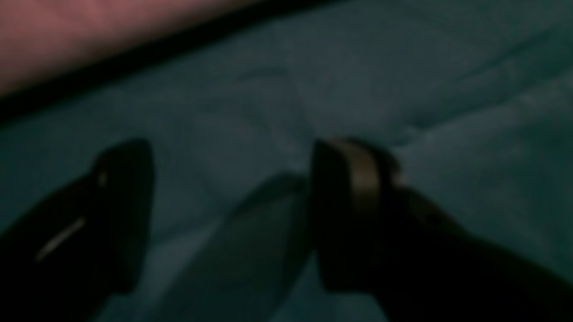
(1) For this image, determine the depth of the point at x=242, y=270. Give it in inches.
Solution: Roughly 4.8in.
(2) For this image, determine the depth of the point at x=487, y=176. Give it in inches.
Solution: Roughly 5.5in.
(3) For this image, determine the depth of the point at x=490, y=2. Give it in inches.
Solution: Roughly 5.6in.
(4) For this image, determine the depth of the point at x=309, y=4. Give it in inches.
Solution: Roughly 5.1in.
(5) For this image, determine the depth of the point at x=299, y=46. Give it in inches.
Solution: Roughly 5.0in.
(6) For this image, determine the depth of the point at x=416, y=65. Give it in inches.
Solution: Roughly 5.4in.
